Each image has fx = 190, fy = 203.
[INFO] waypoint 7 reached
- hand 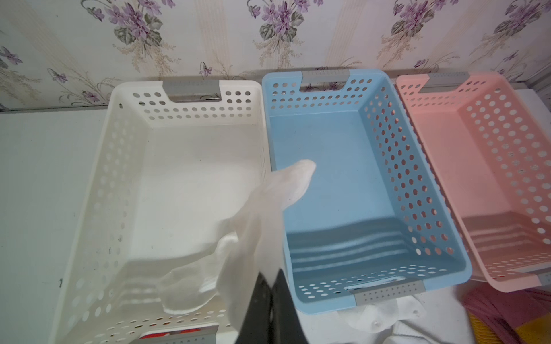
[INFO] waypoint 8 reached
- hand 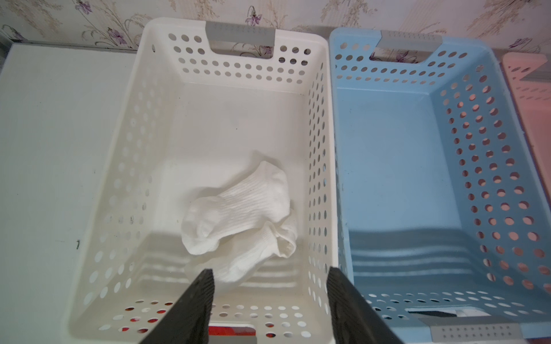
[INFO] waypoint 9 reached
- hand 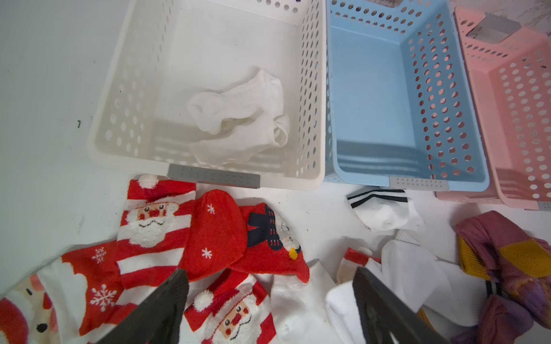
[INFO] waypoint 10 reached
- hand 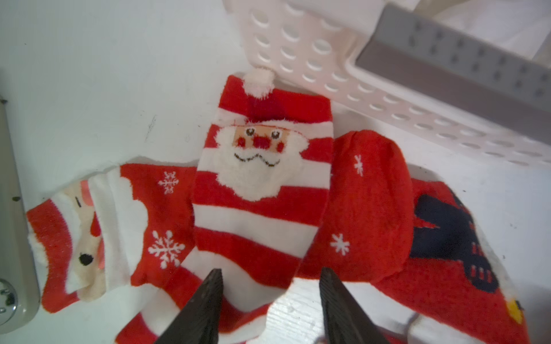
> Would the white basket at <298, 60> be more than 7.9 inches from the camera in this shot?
no
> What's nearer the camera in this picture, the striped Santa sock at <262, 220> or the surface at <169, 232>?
the striped Santa sock at <262, 220>
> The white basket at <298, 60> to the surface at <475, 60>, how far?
approx. 2.6 inches
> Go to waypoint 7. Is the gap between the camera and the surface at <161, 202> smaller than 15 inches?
yes
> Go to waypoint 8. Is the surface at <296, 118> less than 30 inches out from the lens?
yes
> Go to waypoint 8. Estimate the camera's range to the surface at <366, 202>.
approx. 10.3 inches
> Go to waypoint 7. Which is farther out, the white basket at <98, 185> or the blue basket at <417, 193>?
the blue basket
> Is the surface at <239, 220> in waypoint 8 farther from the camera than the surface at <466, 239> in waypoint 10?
yes
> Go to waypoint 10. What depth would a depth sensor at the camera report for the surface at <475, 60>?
approx. 2.3 inches
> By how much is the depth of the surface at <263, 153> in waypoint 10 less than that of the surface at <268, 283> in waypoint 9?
5.2 inches
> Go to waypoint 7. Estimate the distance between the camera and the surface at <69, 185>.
approx. 11.7 inches
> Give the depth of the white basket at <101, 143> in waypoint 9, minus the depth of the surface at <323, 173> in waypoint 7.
-6.7 inches
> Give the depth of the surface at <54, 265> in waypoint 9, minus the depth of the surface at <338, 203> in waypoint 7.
-4.9 inches
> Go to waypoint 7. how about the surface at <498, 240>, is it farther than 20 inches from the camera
no
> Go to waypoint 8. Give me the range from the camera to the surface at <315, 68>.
approx. 9.9 inches
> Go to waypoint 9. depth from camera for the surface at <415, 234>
approx. 11.6 inches
